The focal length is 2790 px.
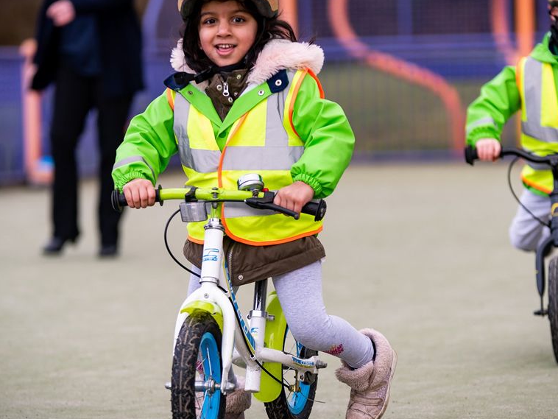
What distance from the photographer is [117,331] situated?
46.2 ft

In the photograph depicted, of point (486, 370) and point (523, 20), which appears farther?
point (523, 20)

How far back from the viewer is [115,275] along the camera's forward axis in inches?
700

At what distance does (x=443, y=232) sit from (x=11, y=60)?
11411 millimetres

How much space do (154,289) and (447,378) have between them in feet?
17.1

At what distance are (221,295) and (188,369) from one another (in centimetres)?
44

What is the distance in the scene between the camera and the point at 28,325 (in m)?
14.5

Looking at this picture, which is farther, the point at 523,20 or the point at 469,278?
the point at 523,20

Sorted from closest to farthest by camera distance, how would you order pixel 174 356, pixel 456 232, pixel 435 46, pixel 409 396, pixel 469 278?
pixel 174 356 < pixel 409 396 < pixel 469 278 < pixel 456 232 < pixel 435 46

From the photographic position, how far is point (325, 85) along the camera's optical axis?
124 ft

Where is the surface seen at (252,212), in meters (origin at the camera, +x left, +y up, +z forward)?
(0.09, -0.01, 9.08)

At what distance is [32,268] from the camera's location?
18.6m

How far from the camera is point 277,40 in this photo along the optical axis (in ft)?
31.3

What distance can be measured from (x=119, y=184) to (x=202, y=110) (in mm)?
520

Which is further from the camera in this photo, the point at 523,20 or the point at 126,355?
the point at 523,20

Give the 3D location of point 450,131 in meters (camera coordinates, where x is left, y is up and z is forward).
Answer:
(-2.18, 0.99, 35.51)

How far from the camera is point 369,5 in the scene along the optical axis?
3811 cm

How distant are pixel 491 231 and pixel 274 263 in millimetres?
12284

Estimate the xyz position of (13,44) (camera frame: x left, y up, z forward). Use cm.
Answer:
(563, 350, 5928)

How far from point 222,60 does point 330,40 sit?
2845 cm

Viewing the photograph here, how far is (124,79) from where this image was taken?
62.0 ft

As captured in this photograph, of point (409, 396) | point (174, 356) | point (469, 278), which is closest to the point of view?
point (174, 356)

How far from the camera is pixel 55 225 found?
1946 centimetres
